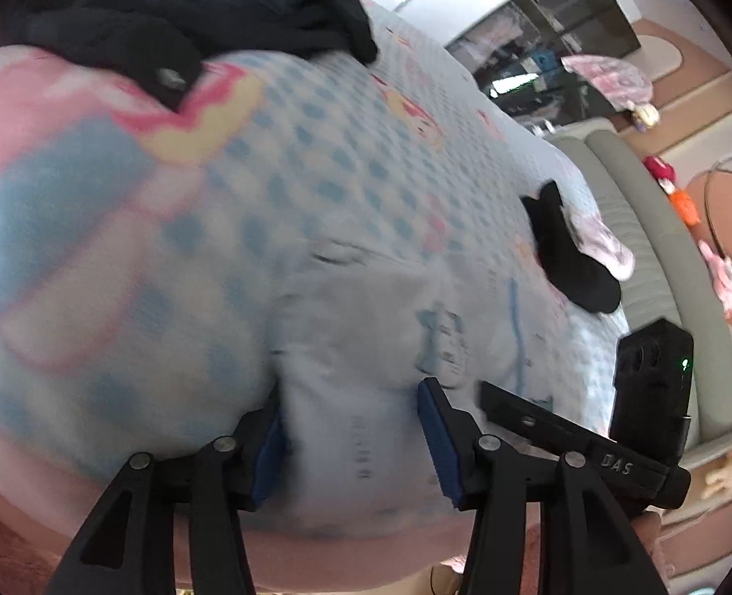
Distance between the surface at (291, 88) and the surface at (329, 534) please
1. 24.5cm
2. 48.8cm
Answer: 1. 24.5cm
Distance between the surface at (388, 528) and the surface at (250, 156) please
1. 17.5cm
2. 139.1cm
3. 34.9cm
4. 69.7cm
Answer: 1. 17.5cm
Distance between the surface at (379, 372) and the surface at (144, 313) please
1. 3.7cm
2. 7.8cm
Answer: 2. 7.8cm
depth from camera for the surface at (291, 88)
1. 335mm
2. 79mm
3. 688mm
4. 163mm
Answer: 4. 163mm
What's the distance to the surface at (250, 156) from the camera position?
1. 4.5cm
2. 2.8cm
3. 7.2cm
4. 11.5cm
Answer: 4. 11.5cm
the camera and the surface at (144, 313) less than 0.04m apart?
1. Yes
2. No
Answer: 2. No
